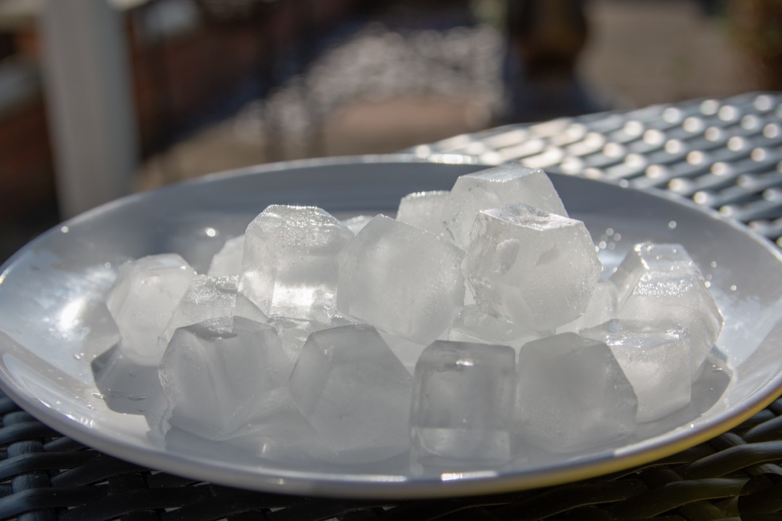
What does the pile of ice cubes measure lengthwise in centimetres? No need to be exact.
16 centimetres
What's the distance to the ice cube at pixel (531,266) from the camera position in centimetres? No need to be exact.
34 centimetres
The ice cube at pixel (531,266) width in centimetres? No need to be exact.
3 centimetres
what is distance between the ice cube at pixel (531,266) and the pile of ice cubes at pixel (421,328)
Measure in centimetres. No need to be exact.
3 centimetres
